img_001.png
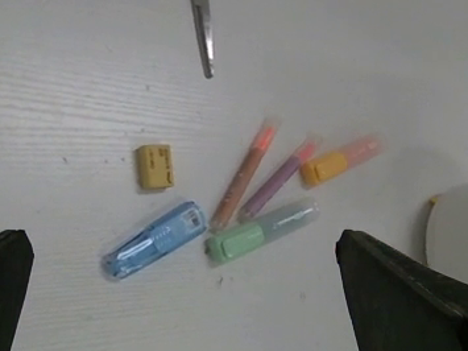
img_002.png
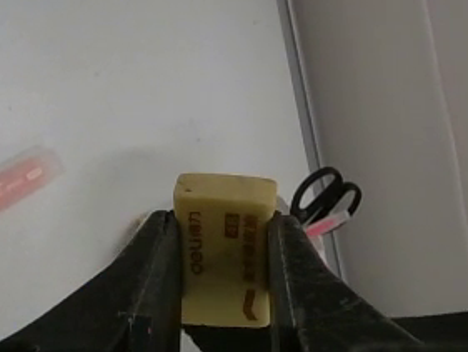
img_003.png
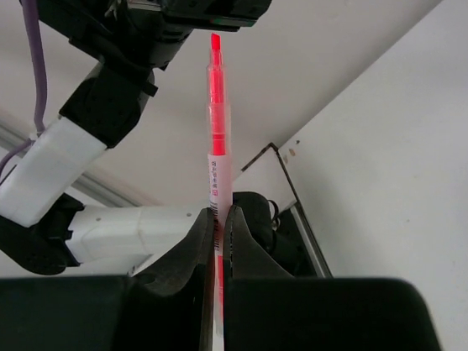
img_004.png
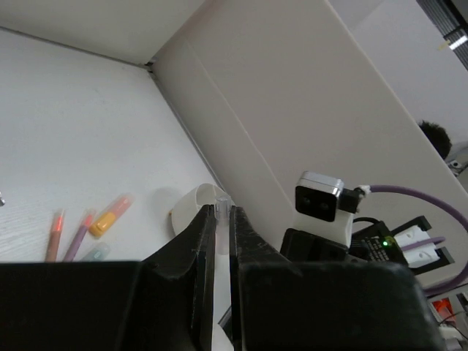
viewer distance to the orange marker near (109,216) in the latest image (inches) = 19
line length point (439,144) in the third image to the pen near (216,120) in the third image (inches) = 15
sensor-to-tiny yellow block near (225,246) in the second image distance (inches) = 6
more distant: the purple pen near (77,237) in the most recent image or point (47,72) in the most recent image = point (47,72) in the most recent image
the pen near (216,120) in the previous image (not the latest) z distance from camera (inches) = 5
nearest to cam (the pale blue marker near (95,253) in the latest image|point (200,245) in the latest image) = point (200,245) in the latest image
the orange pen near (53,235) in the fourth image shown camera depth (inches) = 16
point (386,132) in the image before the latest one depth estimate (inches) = 19
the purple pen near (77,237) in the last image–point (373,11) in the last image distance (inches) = 79
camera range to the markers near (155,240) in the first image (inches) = 15
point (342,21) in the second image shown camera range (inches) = 31
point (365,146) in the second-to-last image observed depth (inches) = 20
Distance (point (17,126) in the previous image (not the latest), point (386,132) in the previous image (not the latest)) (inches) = 25
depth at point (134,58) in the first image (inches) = 16
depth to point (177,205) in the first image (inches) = 16
